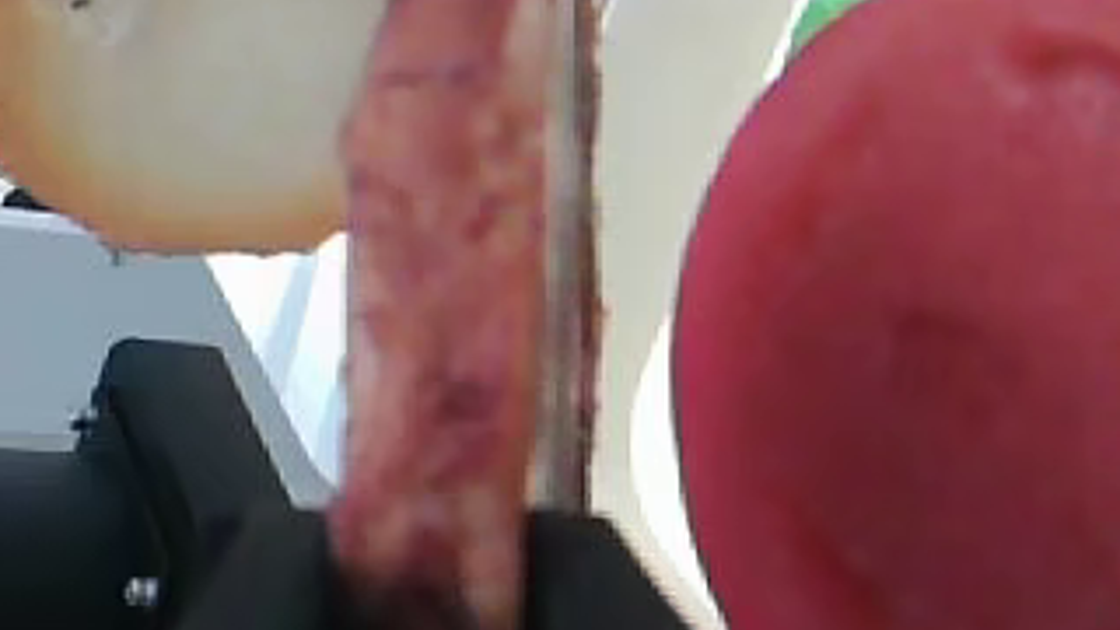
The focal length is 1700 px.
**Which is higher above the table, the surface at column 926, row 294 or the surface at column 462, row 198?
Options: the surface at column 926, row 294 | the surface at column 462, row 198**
the surface at column 462, row 198

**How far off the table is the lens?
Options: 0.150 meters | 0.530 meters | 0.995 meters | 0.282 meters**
0.150 meters

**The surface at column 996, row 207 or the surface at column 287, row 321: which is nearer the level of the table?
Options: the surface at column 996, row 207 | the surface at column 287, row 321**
the surface at column 287, row 321

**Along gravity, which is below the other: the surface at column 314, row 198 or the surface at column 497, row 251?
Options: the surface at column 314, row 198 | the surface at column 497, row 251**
the surface at column 314, row 198

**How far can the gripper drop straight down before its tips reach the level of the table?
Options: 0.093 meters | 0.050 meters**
0.093 meters

